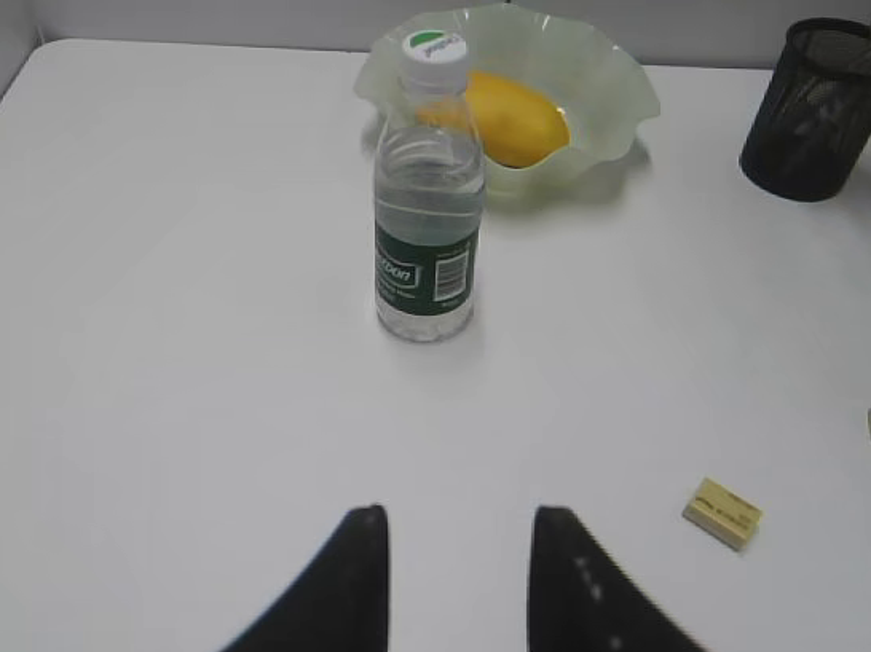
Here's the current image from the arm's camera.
will need to grip the eraser at (718, 510), how wide is it
I need it in inches. Roughly is fine.
about 1 inch

What's the depth to the pen holder (inches)? Roughly is fine.
about 21 inches

What's the as-the-crow-flies distance from the eraser at (718, 510) to the bottle at (428, 176) (inches)? Roughly is fine.
about 9 inches

